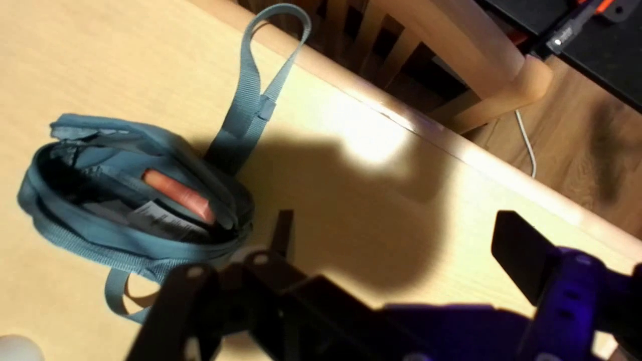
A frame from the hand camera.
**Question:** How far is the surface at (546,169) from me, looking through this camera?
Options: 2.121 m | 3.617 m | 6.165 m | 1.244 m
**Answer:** 1.244 m

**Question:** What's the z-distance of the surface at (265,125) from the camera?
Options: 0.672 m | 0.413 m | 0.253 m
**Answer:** 0.413 m

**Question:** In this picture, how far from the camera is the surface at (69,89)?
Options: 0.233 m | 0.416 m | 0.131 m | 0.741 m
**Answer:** 0.416 m

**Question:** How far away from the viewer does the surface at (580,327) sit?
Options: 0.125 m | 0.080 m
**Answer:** 0.080 m

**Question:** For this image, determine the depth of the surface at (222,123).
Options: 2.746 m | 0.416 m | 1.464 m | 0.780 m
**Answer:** 0.416 m

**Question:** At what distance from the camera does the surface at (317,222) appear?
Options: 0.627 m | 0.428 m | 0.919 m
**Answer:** 0.428 m

